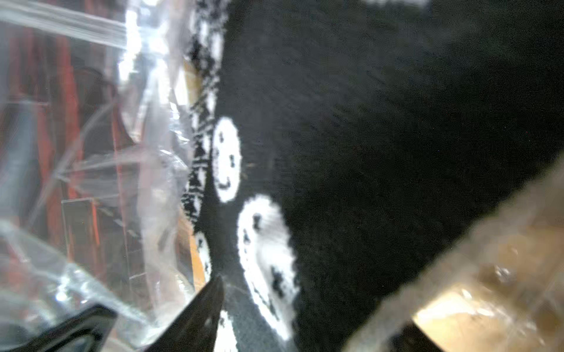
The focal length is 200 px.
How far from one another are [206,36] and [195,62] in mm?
35

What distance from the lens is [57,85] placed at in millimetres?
515

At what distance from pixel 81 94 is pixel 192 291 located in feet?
2.010

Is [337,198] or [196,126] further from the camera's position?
[196,126]

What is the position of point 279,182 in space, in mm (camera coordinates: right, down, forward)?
(-1, 3, 93)

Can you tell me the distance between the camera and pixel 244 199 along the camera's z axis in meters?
0.125

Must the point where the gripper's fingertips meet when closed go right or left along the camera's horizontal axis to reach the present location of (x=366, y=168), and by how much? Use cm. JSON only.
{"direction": "right", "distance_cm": 2.6}

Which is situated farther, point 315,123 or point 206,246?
point 206,246

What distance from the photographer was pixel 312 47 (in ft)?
0.244

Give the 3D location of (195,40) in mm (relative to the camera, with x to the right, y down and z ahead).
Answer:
(-85, -123, 193)

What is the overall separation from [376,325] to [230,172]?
0.114 meters

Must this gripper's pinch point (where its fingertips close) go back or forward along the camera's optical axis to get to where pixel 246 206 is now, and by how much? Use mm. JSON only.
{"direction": "forward", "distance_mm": 27}

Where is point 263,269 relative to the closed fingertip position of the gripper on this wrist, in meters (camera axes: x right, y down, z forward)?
(-0.010, -0.005, 0.007)

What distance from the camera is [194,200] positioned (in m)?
0.232

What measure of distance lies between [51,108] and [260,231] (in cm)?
73.3

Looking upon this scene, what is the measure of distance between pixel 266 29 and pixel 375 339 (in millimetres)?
127

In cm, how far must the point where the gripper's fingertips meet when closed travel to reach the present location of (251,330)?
5.9

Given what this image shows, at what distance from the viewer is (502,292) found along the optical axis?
3.09 inches

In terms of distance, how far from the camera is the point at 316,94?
0.074 m

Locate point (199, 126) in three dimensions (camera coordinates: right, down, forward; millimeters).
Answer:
(-86, -46, 203)

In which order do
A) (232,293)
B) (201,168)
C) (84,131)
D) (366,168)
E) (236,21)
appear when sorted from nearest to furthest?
(366,168) < (236,21) < (232,293) < (201,168) < (84,131)

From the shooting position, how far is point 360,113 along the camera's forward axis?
0.062 meters

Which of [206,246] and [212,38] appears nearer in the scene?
[212,38]

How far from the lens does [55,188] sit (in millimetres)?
508

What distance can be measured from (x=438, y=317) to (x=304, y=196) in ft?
0.292

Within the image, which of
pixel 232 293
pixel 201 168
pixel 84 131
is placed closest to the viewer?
pixel 232 293

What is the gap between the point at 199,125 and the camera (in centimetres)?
20.3
